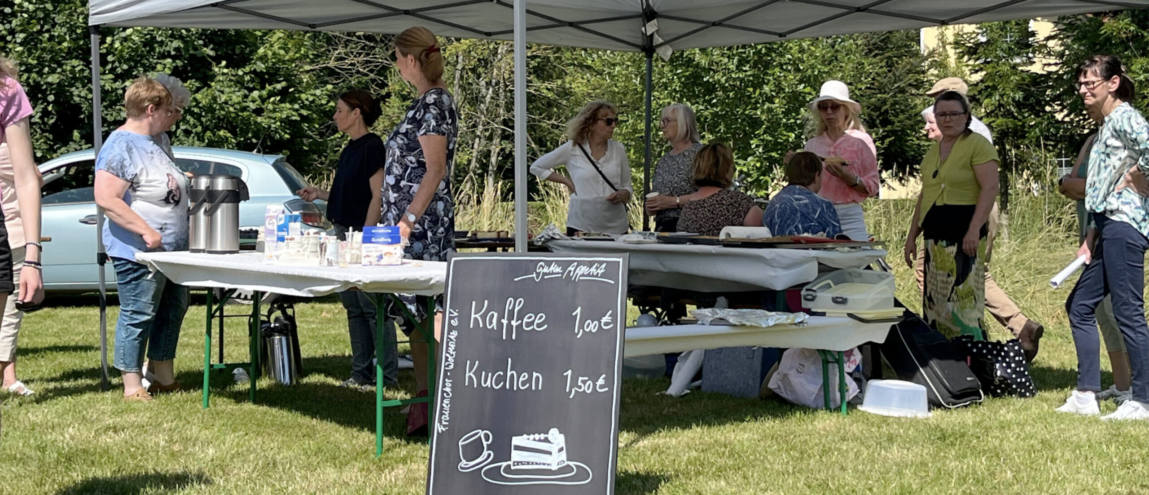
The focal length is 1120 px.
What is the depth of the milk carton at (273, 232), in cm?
447.3
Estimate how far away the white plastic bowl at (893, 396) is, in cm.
487.9
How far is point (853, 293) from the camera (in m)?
4.816
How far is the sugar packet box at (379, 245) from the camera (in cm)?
405.1
